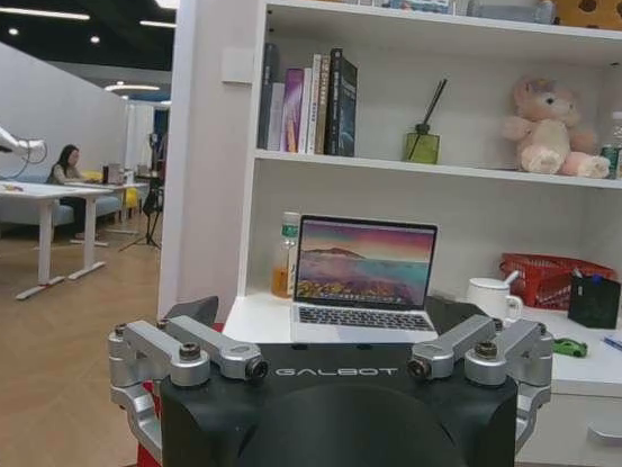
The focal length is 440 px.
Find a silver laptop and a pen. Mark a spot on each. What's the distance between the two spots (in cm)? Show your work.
Silver laptop: pixel (361, 269), depth ≈ 94.0 cm
Pen: pixel (616, 343), depth ≈ 87.6 cm
Gap in the image plane ≈ 52.0 cm
Depth gap = 94.0 - 87.6 = 6.4 cm
Total distance = sqrt(gap in the image plane^2 + depth gap^2) = sqrt(52.0^2 + 6.4^2) = 52.4 cm
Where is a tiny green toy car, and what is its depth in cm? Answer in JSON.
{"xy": [571, 346], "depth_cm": 80.3}
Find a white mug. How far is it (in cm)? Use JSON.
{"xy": [489, 293], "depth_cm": 90.3}
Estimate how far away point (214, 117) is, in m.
1.210
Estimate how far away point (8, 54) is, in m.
4.115
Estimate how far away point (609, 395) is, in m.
0.714
